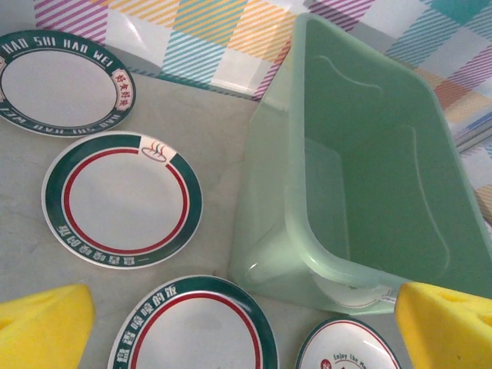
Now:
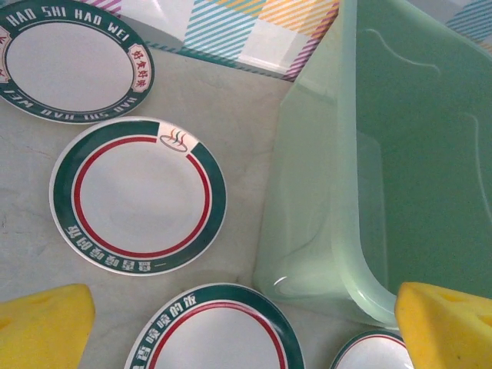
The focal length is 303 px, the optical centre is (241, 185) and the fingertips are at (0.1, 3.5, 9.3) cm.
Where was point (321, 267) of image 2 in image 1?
[282, 247]
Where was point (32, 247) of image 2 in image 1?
[25, 246]
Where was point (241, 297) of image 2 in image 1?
[217, 288]
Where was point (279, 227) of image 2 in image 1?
[249, 223]
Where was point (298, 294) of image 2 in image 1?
[266, 277]
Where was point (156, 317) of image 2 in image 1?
[140, 305]
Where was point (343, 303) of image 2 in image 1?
[304, 282]
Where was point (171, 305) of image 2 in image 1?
[154, 295]
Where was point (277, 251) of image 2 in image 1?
[247, 244]
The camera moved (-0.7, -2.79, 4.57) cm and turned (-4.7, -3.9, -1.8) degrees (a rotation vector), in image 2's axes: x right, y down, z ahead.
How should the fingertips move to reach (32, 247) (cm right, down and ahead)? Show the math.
In image 1: (25, 246)
Lens distortion: small
Without the rotation = (25, 246) rotated by (4.7, 3.9, 1.8) degrees = (56, 212)
Shift in y = 212 − 247 = -35 px
Pixels from centre = 212 − 185 = 27 px
Depth = (focal length × move down − pixels from centre × move ahead) ÷ shift = (303 × (-2.79) − 27 × 4.57) ÷ (-35) = (-845.37 − 123.39) ÷ (-35) = -968.76 ÷ (-35) = 27.7 cm
Right of the camera ≈ -19.4 cm
Down from the camera ≈ 5.8 cm
Offset = (right, down, depth) − fingertips = (-19.4, 5.8, 27.7) − (0.1, 3.5, 9.3) = (-19.5, 2.3, 18.4) cm
Between the fingers? no
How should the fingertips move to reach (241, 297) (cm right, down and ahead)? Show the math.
In image 1: (217, 288)
Lens distortion: small
Without the rotation = (217, 288) rotated by (4.7, 3.9, 1.8) degrees = (235, 260)
Shift in y = 260 − 297 = -37 px
Pixels from centre = 260 − 185 = 75 px
Depth = (focal length × move down − pixels from centre × move ahead) ÷ shift = (303 × (-2.79) − 75 × 4.57) ÷ (-37) = (-845.37 − 342.75) ÷ (-37) = -1188.12 ÷ (-37) = 32.1 cm
Right of the camera = (x − centre x) × depth ÷ focal length = (241 − 241) × 32.1 ÷ 303 = 0.0 cm
Down from the camera = (y − centre y) × depth ÷ focal length = (297 − 185) × 32.1 ÷ 303 = 11.9 cm
Offset = (right, down, depth) − fingertips = (0.0, 11.9, 32.1) − (0.1, 3.5, 9.3) = (-0.1, 8.4, 22.8) cm
Between the fingers? no
